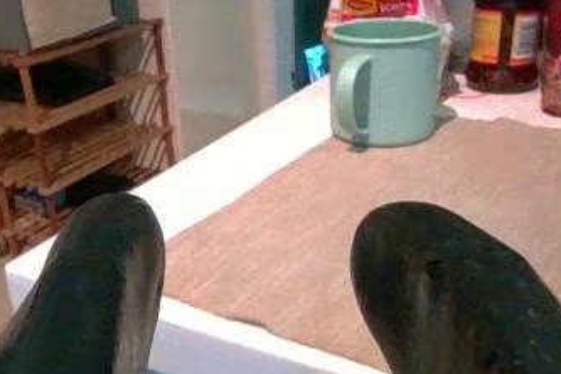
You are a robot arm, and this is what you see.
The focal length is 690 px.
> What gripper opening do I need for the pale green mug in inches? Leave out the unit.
3.1
